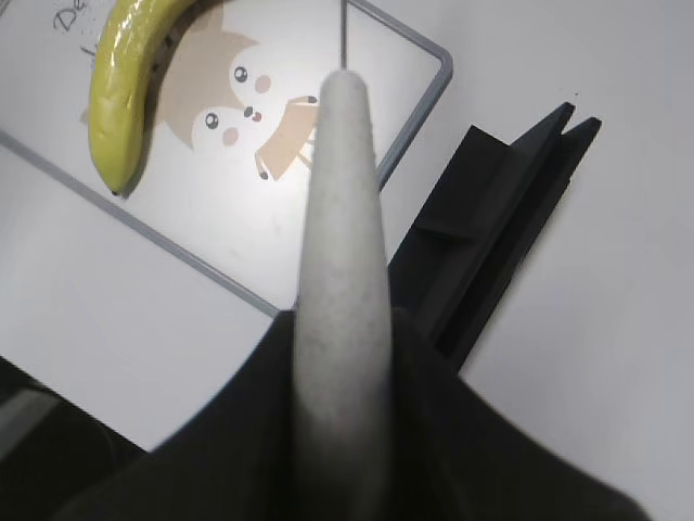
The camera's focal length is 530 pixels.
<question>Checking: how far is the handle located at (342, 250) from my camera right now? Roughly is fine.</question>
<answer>10 cm</answer>
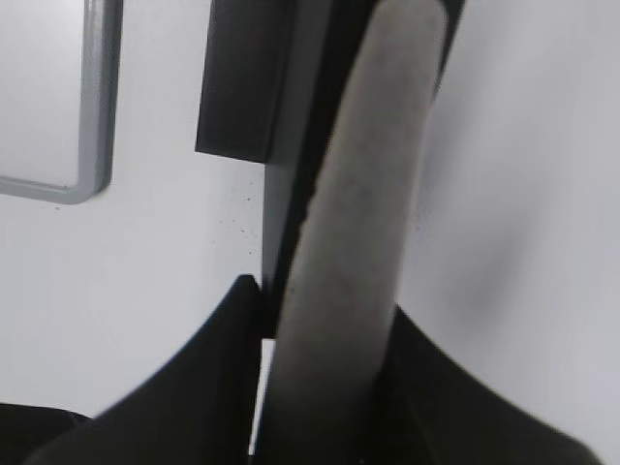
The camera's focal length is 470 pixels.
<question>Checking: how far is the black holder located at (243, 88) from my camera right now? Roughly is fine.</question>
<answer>19 cm</answer>
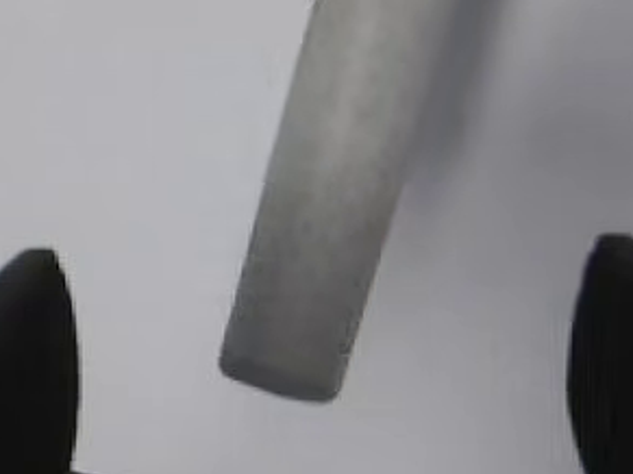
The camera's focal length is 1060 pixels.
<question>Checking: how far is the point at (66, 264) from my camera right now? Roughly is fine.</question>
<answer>31 cm</answer>
